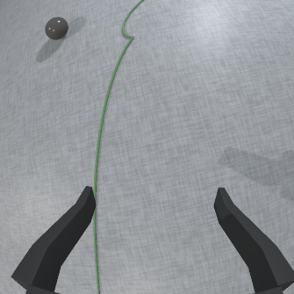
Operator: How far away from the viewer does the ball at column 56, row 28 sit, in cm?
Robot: 24.0 cm.
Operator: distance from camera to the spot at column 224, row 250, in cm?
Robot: 19.4 cm.
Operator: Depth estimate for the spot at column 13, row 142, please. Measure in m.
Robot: 0.265 m.
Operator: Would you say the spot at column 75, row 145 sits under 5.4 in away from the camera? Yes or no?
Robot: No.
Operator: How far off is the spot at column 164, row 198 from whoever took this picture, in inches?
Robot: 8.4 in.
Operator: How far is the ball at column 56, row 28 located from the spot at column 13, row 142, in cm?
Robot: 19.2 cm.
